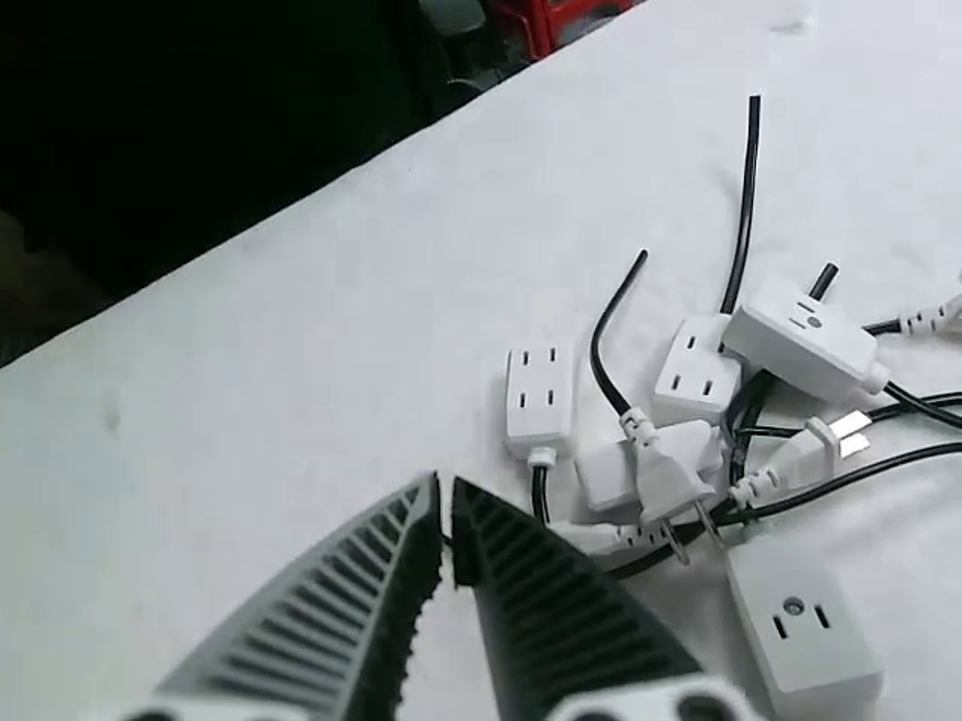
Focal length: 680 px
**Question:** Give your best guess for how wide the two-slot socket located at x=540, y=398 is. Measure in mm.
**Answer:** about 27 mm

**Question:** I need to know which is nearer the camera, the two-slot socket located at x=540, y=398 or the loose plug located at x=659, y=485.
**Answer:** the loose plug

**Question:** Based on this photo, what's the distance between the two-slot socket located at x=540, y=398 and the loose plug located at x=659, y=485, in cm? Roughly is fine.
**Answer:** about 7 cm

